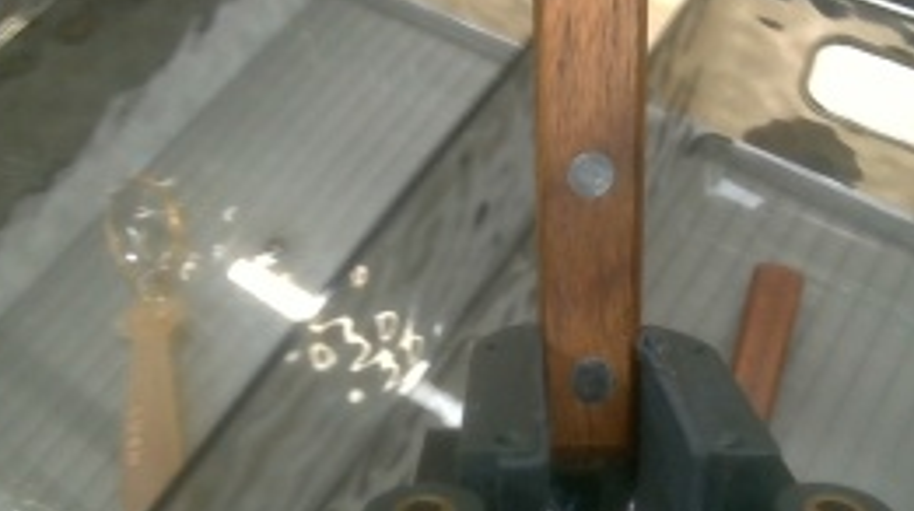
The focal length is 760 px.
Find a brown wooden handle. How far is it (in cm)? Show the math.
Position in the image: (611, 131)
Edge pixels: (541, 189), (639, 189)
Span in the image = 639 - 541 = 98 px
Actual span ≈ 1.1 cm
Depth = focal length · actual span / span in the image = 760 · 1.1 / 98 = 8.5 cm
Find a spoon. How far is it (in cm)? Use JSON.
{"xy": [141, 218], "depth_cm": 29.4}
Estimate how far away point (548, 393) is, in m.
0.088
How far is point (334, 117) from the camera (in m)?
0.310
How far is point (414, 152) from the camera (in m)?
0.298
